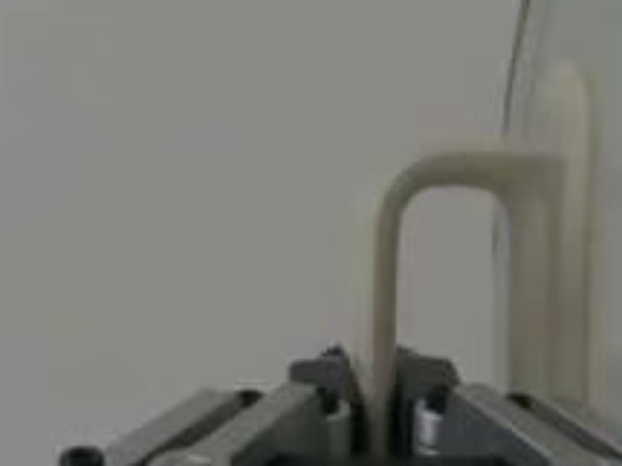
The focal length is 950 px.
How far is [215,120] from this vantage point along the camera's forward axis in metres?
0.591

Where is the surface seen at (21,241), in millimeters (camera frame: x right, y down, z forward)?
(-186, 4, 620)

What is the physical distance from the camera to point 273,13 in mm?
575

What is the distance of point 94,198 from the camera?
0.609 m

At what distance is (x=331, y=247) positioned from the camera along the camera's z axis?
59.5cm

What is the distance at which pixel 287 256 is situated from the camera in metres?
0.601

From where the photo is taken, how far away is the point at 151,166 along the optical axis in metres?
0.601

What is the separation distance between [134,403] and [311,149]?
199mm

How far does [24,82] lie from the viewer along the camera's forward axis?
601 millimetres

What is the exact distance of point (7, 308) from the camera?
629 millimetres

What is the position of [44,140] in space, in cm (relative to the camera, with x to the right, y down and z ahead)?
(-16.9, -6.0, 60.6)

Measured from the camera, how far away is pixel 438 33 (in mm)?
565

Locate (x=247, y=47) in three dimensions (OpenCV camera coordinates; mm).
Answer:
(-39, -115, 581)
